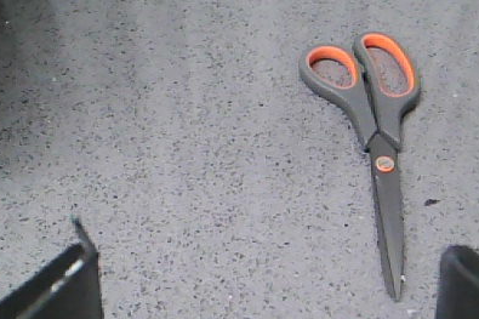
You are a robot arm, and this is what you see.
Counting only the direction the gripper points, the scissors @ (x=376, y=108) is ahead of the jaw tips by 0.254 m.
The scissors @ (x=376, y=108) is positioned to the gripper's right.
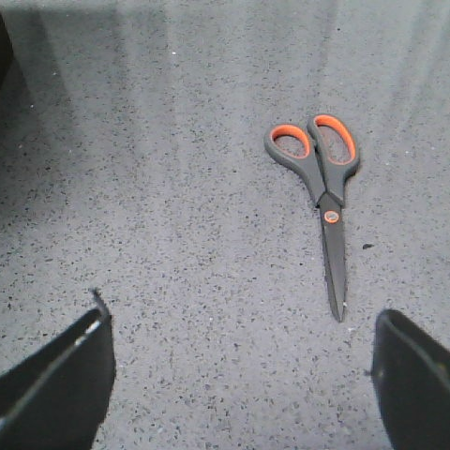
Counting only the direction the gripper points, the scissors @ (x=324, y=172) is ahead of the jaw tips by 0.259 m.
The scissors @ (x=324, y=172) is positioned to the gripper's right.
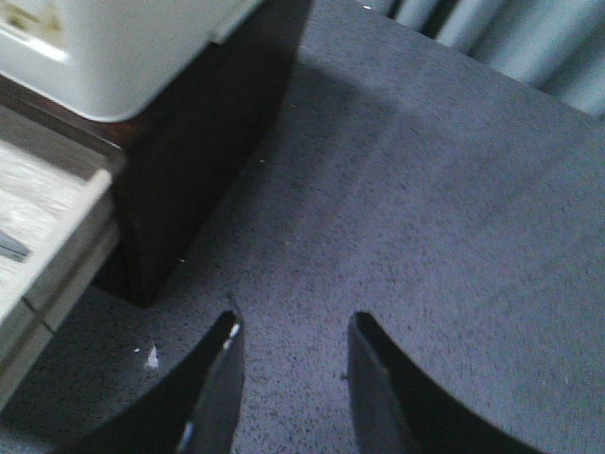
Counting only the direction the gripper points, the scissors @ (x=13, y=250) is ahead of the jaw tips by 0.131 m.
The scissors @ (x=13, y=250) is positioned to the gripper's left.
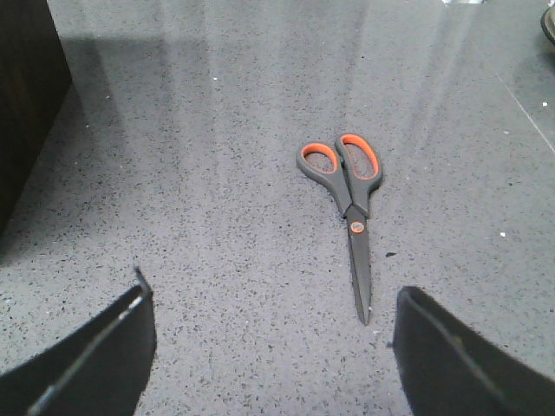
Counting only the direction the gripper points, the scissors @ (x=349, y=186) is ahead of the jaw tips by 0.259 m.
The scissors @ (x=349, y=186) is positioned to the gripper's right.
